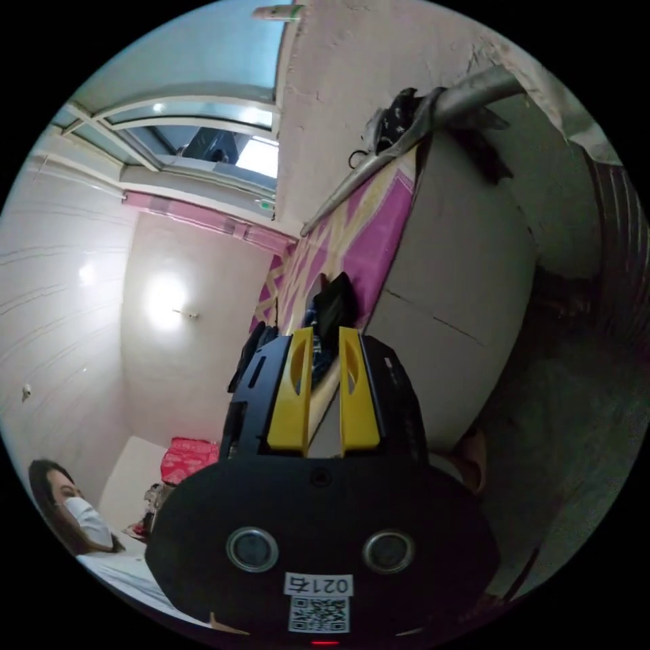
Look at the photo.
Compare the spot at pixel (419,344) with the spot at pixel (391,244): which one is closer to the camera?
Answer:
the spot at pixel (391,244)
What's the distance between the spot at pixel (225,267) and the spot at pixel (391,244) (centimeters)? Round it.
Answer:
243 centimetres
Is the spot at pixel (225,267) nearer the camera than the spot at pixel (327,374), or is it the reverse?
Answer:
the spot at pixel (327,374)
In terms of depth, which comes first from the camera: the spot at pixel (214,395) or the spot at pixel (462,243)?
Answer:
the spot at pixel (462,243)
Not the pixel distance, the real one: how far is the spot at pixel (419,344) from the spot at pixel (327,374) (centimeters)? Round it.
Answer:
15 centimetres
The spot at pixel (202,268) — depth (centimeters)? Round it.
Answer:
204 centimetres
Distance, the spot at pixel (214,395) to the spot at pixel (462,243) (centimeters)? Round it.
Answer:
318 centimetres
